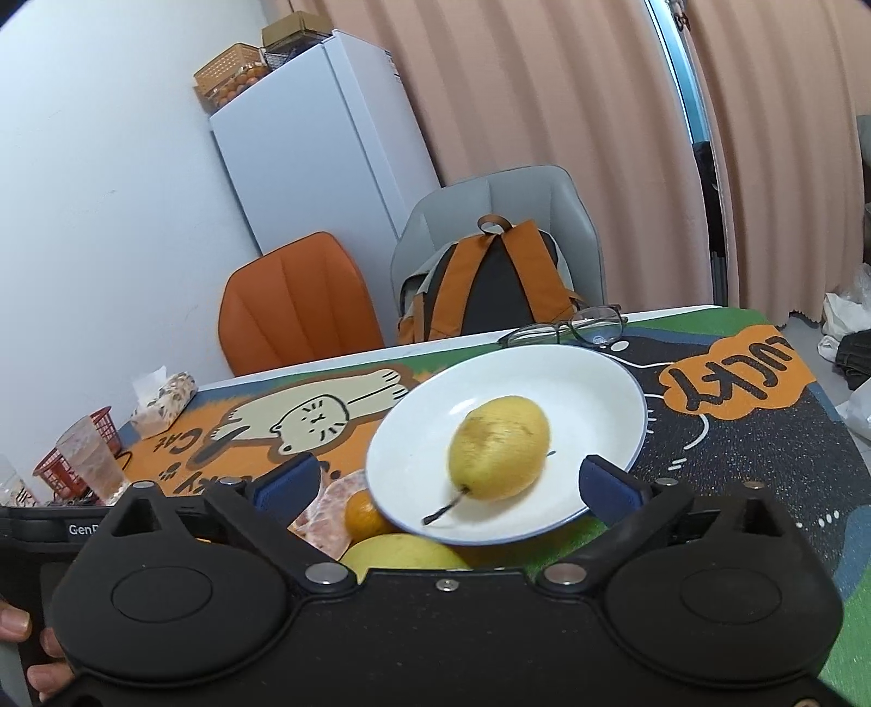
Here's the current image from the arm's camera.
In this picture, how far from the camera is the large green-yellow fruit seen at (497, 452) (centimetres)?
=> 23.6
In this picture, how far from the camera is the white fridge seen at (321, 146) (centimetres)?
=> 99.8
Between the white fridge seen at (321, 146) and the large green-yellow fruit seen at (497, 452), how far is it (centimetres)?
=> 108.1
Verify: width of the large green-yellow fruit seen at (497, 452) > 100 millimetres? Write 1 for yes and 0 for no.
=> 0
